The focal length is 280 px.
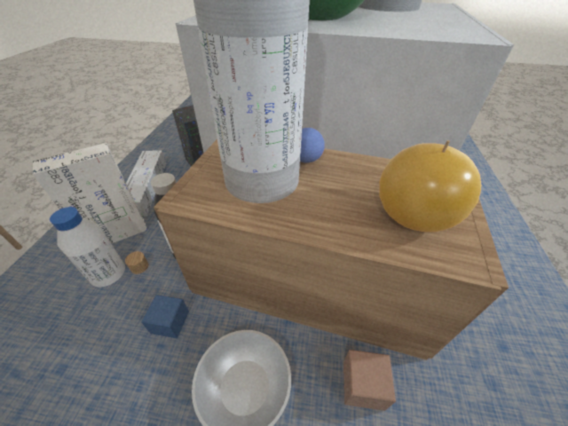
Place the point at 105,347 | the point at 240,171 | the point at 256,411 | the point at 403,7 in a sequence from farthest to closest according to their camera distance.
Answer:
the point at 403,7
the point at 105,347
the point at 256,411
the point at 240,171

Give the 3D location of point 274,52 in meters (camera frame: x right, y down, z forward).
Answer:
(-0.007, -0.117, 0.202)

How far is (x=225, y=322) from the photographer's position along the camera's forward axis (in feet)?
1.230

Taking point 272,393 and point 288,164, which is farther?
point 272,393

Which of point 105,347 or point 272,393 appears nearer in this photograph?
point 272,393

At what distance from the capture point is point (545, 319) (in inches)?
15.06

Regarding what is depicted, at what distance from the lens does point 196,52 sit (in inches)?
15.21

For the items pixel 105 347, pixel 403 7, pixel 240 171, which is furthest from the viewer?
pixel 403 7

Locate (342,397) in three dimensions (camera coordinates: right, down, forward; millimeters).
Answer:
(66, 209, 315)

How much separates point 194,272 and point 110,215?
192 millimetres

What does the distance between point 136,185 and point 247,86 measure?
0.402m

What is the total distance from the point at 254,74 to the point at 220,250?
0.601 ft

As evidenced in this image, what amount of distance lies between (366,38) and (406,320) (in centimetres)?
32.7

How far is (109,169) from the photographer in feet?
1.301

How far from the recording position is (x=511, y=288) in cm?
41.7

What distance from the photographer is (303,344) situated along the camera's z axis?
35.5 centimetres

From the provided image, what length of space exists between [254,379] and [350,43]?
1.368ft

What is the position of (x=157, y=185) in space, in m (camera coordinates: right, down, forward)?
(-0.161, -0.035, 0.353)

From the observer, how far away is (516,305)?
397 millimetres

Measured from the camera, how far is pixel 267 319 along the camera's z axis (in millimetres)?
378

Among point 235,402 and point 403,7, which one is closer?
point 235,402

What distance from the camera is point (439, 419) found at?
0.301 m

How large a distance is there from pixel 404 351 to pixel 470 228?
0.176m
